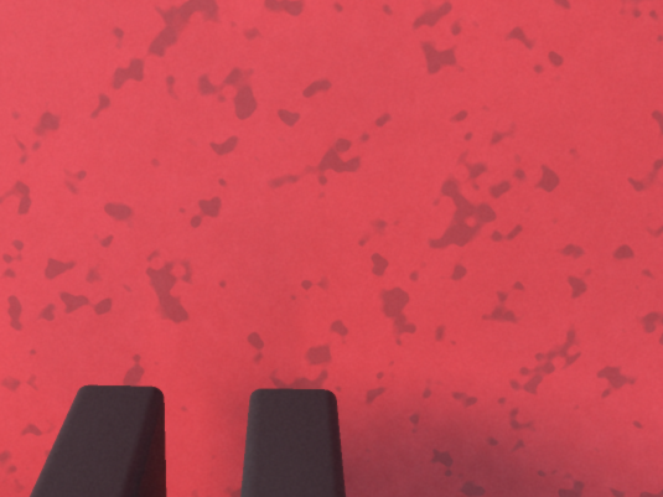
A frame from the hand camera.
Quick sanity check: is pixel 1,325 closer than 2 centimetres to the end effector tips? Reply YES or NO.
NO
Quick sanity check: is pixel 524,303 closer than 8.2 centimetres to the end effector tips? Reply YES or NO.
YES
